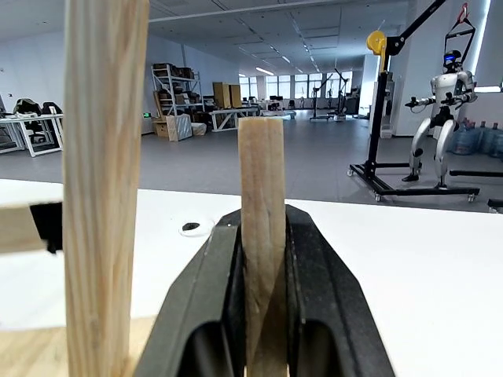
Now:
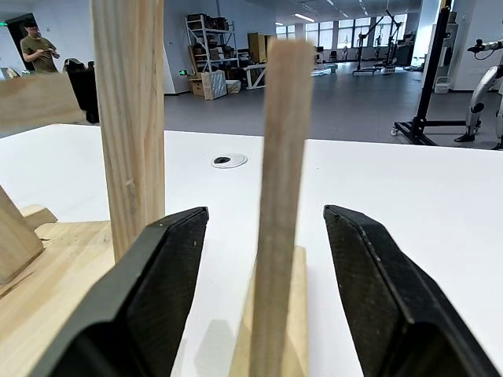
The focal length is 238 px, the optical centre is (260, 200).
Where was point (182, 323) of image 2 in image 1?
on the gripper
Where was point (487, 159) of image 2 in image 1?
[437, 223]
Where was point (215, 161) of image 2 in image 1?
[184, 228]
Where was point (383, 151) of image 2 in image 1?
[346, 215]
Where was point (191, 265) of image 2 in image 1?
on the gripper
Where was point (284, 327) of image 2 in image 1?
out of view
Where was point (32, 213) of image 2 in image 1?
out of view
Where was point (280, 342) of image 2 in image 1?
out of view
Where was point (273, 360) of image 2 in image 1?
out of view
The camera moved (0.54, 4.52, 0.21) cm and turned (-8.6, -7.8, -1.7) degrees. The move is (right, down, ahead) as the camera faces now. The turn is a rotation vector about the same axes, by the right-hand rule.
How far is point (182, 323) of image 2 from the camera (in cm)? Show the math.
Same point in image 1: it moves with the camera, so can't triangulate
Depth by eye ≈ 7.6 cm
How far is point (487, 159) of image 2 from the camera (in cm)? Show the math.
Same point in image 1: (437, 223)
Lens distortion: small
With the camera's turn undone = (437, 223) rotated by (8.6, 7.8, 1.7) degrees = (492, 194)
Disparity in y = 194 − 159 = 35 px
Pixels from centre = 194 − 200 = -6 px
Depth = (focal length × move down − pixels from centre × move ahead) ÷ disparity = (238 × 4.52 − (-6) × 0.21) ÷ 35 = (1075.76 − (-1.26)) ÷ 35 = 1077.02 ÷ 35 = 30.8 cm
